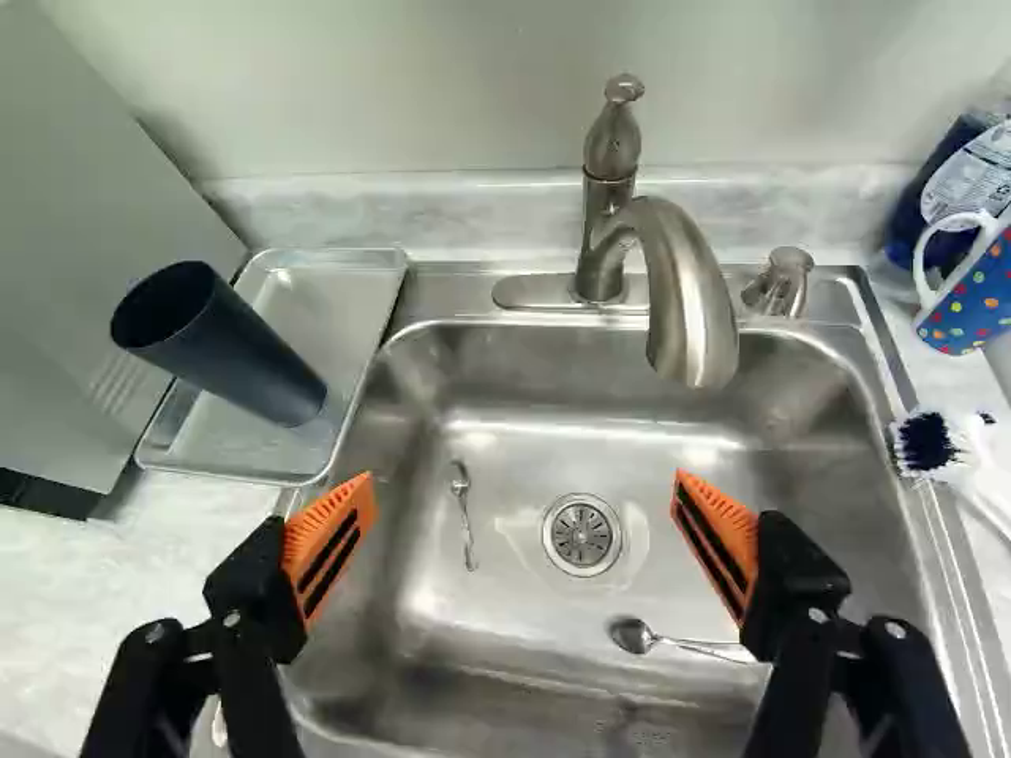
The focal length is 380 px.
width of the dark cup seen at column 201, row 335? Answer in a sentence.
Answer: A grasp on the dark cup seen at column 201, row 335 requires a jaw opening of about 82 mm.
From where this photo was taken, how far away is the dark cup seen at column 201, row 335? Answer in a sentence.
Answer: The scene depth at the dark cup seen at column 201, row 335 is 284 mm.
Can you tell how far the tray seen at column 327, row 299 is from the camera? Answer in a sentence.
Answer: Looking through the camera, the tray seen at column 327, row 299 is about 512 mm away.
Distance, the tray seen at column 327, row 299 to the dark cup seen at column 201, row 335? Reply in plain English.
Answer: Straight-line distance, the tray seen at column 327, row 299 to the dark cup seen at column 201, row 335: 244 mm.
